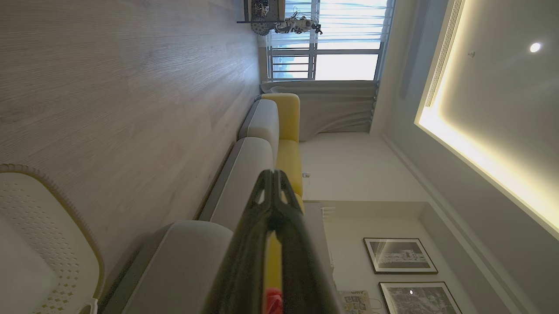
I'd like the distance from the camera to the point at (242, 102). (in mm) It's about 2336mm away.
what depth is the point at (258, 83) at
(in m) It's roughly 3.462m from the lens.
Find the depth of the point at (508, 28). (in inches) I'd say 79.7in.
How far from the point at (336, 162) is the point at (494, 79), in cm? 206.5cm
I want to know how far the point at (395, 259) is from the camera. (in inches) Close to 87.6in.
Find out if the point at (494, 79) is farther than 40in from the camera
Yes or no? yes
